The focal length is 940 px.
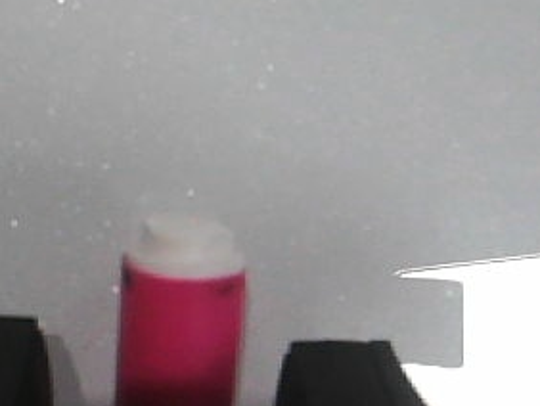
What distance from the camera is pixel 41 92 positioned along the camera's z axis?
116 mm

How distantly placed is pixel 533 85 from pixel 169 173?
4.9 cm

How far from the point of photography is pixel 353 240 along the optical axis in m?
0.127

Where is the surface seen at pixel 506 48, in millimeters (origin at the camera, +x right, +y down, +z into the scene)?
(31, -20, 127)

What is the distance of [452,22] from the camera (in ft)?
0.409

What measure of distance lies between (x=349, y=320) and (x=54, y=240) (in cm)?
4.1

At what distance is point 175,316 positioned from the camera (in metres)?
0.107

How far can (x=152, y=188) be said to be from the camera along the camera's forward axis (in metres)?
0.121

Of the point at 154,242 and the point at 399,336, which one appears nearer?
the point at 154,242

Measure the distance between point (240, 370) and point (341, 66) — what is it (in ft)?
0.141

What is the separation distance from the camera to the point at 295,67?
0.122 metres

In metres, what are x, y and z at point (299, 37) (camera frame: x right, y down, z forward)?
(0.004, -0.021, 0.121)

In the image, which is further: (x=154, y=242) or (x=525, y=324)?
(x=525, y=324)

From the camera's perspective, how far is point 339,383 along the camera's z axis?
106mm

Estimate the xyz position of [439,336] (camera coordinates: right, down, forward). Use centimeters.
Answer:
(2.3, 1.8, 13.2)

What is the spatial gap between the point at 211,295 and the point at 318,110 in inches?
1.20

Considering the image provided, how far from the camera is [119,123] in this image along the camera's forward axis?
0.119 metres

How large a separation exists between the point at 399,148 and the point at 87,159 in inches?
1.62

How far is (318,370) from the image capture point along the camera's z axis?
108 mm

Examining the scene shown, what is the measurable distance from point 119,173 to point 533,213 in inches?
2.20
